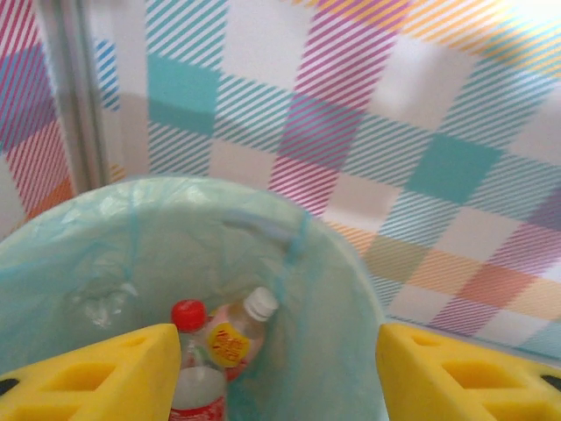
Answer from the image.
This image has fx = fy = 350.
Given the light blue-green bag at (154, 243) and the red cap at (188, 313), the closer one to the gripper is the red cap.
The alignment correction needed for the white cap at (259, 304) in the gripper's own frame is 1.6 cm left and 16.7 cm down.
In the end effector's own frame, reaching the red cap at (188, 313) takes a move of 7.7 cm left, 13.9 cm down and 16.3 cm forward.
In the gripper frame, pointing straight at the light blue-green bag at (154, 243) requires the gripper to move down.
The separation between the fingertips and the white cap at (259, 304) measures 26.5 cm.
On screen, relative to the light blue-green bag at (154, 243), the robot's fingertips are lower.
